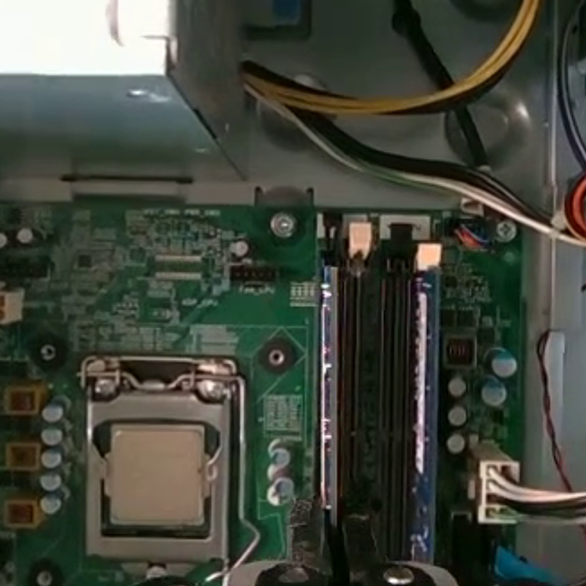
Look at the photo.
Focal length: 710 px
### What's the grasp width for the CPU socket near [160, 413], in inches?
About 1.9 in

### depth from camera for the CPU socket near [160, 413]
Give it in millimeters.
About 227 mm

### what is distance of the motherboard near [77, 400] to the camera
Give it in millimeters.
About 231 mm

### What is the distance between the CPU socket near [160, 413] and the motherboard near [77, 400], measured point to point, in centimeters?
About 2.8 cm

